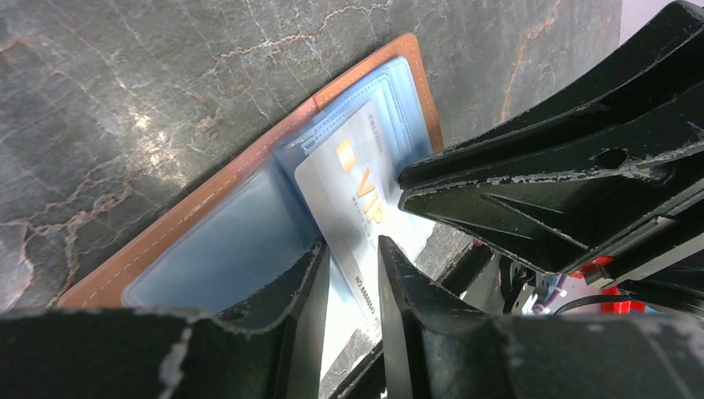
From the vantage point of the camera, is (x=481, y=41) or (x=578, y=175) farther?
(x=481, y=41)

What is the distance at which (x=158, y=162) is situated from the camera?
0.104 metres

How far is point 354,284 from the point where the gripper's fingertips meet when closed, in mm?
25

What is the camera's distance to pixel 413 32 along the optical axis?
0.172 m

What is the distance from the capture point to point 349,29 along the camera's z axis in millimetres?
145

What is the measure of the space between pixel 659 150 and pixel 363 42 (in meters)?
0.113

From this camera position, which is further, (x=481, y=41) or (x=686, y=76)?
(x=481, y=41)

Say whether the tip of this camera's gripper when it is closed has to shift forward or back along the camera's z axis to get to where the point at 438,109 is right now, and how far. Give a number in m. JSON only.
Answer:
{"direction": "forward", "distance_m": 0.049}

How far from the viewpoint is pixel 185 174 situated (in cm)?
11.0

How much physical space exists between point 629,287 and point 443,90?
0.765 feet

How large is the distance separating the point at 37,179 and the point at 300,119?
0.077 metres

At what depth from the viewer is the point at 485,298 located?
0.290 metres

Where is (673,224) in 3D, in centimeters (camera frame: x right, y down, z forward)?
(11.7, 0.8, 13.2)

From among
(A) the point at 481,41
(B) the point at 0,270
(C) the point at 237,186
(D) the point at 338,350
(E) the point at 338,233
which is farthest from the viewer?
(A) the point at 481,41

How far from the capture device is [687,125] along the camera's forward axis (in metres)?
0.109

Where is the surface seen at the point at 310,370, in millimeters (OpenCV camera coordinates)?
(-12, 43, 92)

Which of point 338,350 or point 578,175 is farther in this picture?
point 338,350

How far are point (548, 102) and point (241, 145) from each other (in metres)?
0.123

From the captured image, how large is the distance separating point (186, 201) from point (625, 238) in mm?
160

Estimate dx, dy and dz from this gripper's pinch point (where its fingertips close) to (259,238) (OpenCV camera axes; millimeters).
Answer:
(-34, -5, -19)

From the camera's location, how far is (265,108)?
12.5cm

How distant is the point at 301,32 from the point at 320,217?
6.9cm

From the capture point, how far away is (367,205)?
159mm

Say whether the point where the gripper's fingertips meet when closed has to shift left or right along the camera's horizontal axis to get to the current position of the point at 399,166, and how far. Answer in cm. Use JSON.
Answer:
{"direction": "right", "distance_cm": 2.2}

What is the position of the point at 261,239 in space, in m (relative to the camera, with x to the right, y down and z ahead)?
(-0.035, 0.014, 0.131)

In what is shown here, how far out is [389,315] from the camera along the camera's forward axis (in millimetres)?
102

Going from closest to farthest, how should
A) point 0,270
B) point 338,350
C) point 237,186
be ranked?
1. point 0,270
2. point 237,186
3. point 338,350
